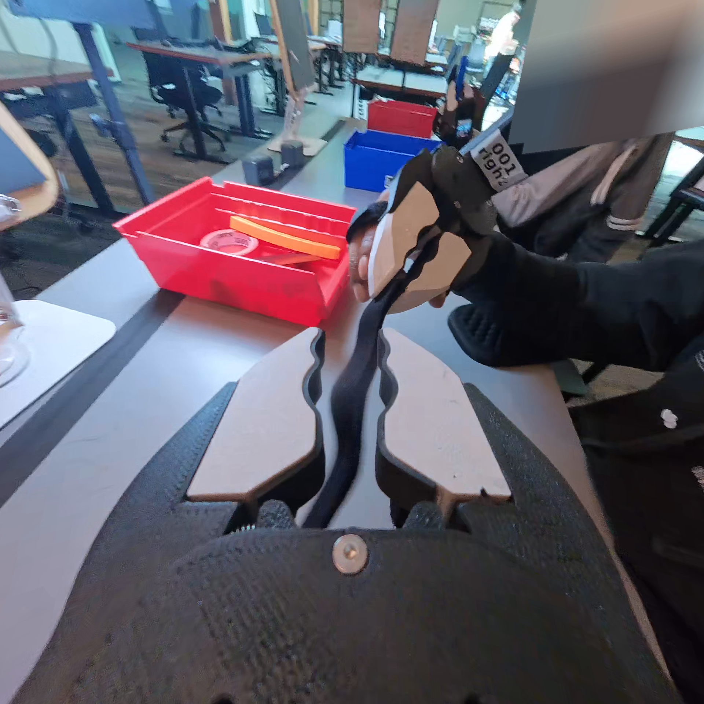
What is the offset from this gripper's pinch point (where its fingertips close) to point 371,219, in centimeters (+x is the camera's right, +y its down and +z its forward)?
(1.5, -8.6, 6.9)

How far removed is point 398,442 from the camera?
0.075 metres

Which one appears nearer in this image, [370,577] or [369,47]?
[370,577]

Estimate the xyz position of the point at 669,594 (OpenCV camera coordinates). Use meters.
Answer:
(0.254, 0.194, 0.236)

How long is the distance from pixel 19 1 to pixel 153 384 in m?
0.478

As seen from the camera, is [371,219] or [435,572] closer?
[435,572]

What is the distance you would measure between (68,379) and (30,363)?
0.052 metres

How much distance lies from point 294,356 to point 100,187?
103.88 inches

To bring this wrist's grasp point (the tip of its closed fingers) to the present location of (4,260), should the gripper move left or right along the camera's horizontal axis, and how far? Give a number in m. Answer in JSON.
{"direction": "left", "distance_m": 1.839}

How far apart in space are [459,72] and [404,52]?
1.457 metres

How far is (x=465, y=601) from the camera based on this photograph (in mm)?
45

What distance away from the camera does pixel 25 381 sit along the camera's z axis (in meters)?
0.333

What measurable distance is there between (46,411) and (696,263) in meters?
0.704

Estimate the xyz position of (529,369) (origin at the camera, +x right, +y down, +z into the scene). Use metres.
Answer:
(0.258, 0.025, 0.428)

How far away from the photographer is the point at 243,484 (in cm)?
6.4

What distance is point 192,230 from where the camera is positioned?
51.7 centimetres

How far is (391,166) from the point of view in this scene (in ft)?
2.528

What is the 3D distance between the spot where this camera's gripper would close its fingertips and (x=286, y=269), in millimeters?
247

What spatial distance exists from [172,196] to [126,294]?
16.8 cm

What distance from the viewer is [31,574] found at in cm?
22.8

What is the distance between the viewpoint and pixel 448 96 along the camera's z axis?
3.066 ft

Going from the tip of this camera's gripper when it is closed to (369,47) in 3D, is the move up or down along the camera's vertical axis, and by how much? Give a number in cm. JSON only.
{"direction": "up", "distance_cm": 192.0}

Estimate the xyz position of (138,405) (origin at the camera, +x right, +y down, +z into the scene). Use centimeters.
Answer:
(-24.0, 6.0, 33.1)

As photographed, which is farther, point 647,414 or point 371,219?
point 647,414

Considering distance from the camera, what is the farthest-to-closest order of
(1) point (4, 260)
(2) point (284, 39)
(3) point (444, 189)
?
(1) point (4, 260) > (2) point (284, 39) > (3) point (444, 189)

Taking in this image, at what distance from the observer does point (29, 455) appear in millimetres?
285

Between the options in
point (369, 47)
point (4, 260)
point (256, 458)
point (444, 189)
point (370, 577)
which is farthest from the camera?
point (369, 47)
